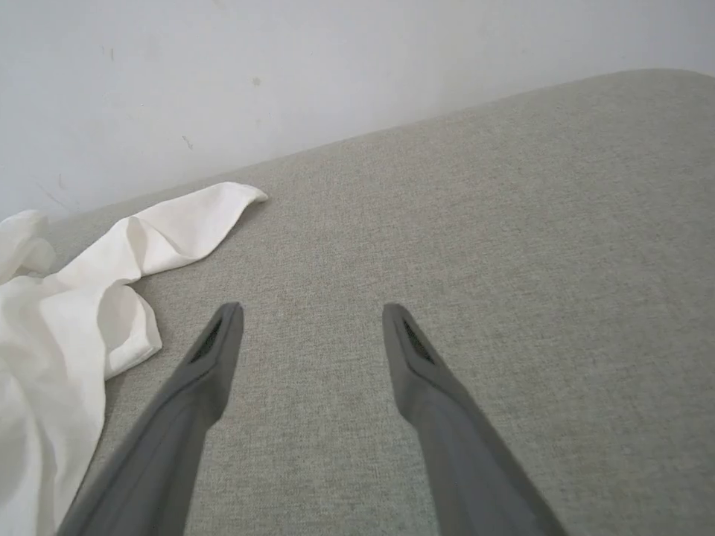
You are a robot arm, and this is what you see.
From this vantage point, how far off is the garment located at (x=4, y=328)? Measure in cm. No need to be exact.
21 cm
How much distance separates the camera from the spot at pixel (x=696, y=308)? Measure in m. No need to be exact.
0.19 m
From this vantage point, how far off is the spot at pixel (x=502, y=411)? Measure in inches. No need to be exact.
7 in
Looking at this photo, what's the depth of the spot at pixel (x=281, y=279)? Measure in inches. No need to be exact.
9 in
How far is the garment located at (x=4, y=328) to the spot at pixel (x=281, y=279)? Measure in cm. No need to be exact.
18 cm
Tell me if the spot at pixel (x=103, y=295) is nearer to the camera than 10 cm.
no
